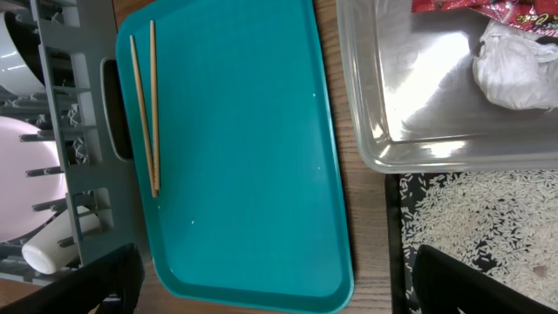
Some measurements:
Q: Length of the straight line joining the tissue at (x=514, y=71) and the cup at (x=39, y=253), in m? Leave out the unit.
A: 0.570
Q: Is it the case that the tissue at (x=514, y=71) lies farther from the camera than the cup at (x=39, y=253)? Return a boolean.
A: False
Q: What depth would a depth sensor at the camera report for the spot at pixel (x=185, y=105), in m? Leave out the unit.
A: 0.385
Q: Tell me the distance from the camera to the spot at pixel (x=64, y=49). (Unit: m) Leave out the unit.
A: 0.364
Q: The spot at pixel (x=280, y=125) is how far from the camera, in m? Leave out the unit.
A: 0.328
